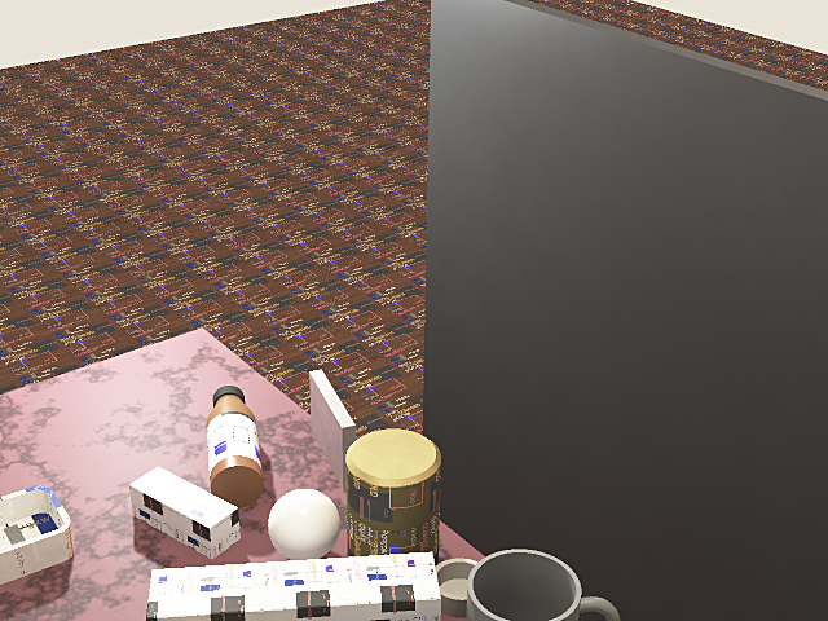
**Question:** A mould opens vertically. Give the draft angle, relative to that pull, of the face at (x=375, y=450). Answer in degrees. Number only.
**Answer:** 90

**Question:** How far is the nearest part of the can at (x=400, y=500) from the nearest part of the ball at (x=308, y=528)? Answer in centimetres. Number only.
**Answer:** 0.7

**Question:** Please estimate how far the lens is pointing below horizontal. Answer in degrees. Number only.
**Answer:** 29

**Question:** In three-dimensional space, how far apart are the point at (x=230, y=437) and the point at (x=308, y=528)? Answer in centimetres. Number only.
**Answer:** 14.6

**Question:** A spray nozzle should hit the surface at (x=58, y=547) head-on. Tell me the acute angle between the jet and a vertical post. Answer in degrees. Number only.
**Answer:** 90

